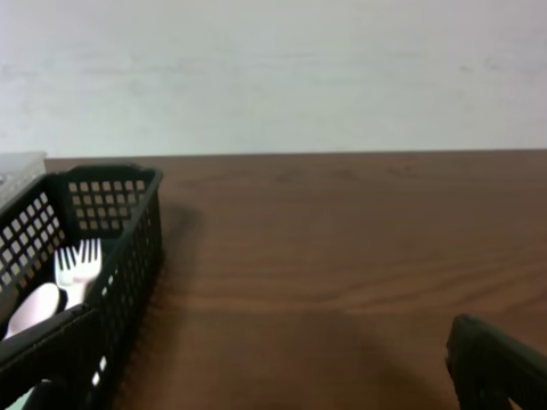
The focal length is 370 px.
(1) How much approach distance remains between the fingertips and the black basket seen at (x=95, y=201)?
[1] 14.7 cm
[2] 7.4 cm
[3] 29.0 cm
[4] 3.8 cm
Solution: 3
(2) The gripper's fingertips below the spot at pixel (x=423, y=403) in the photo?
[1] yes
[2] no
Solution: 2
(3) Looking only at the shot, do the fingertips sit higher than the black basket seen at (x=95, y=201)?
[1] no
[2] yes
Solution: 1
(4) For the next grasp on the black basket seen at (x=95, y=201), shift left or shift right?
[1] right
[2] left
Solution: 2
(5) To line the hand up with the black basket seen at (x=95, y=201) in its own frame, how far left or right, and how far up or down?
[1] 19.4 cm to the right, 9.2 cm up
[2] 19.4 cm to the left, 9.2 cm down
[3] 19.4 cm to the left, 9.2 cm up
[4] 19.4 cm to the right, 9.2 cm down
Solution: 2
